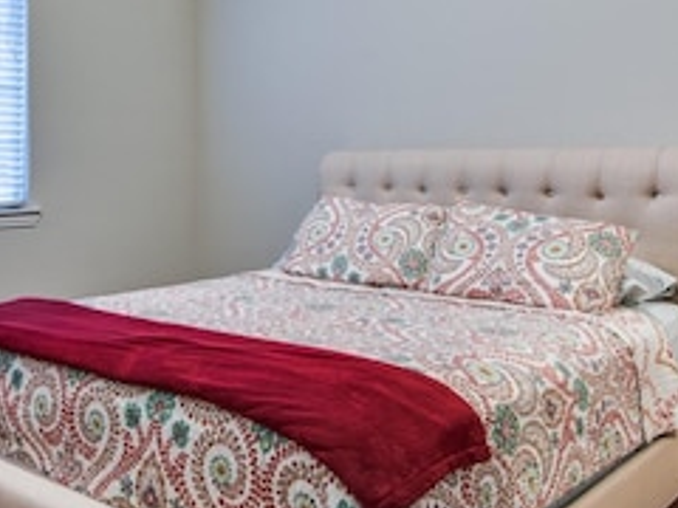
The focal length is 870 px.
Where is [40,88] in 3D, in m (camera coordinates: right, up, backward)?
(-1.42, 0.78, -3.90)

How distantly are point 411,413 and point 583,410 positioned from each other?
75 centimetres

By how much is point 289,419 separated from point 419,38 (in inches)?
101

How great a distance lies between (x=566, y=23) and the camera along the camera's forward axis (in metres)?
3.53

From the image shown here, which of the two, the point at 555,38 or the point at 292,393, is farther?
the point at 555,38

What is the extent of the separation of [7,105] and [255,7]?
1401 millimetres

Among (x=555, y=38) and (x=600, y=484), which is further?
(x=555, y=38)

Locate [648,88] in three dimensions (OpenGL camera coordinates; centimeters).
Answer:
(109, 62, -340)

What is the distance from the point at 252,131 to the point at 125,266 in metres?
0.97

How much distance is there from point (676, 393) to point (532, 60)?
1.37m

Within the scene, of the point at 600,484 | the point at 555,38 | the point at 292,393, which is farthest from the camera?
the point at 555,38

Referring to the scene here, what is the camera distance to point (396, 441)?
1700mm

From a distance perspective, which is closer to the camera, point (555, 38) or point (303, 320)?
point (303, 320)

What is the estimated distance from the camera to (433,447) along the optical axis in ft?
5.74

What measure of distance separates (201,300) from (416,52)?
1.66 meters

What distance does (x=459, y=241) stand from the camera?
327 cm

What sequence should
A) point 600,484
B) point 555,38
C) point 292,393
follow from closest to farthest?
point 292,393 < point 600,484 < point 555,38

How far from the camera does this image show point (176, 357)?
6.57 feet

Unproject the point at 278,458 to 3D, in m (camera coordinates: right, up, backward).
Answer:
(-0.13, -0.38, -1.72)

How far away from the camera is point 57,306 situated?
2540 mm

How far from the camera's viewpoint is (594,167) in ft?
11.2

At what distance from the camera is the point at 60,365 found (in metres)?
2.08

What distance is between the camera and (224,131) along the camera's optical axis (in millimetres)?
4615
